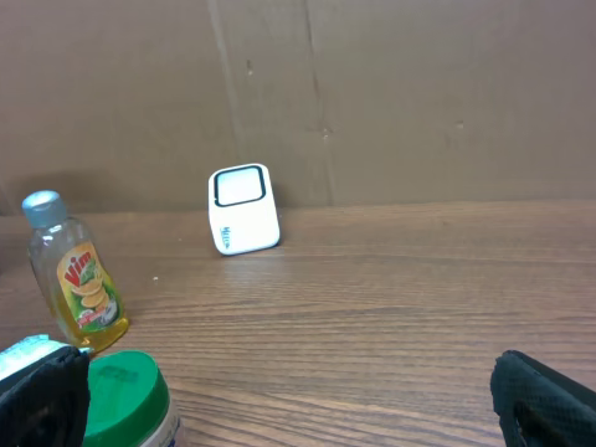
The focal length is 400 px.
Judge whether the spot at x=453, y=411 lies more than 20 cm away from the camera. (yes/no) Yes
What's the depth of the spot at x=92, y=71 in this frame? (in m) I'd say 0.687 m.
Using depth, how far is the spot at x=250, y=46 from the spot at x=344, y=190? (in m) I'd say 0.257 m.
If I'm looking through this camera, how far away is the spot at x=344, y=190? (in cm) About 64.0 cm.
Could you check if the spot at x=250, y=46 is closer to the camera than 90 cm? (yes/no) Yes
